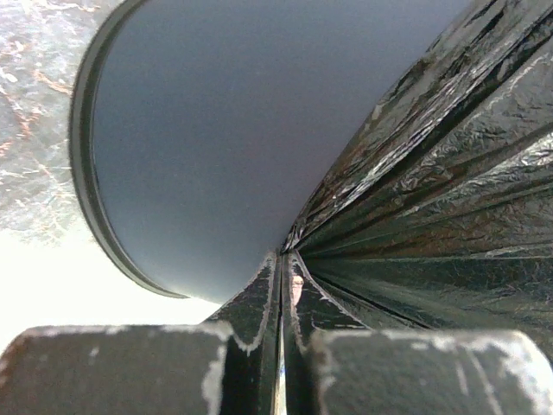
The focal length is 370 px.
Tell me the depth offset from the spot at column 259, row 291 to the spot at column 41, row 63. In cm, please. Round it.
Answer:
9
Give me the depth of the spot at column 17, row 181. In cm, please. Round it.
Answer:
18
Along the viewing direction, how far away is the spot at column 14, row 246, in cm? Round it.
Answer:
19
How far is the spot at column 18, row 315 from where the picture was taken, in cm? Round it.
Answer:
19
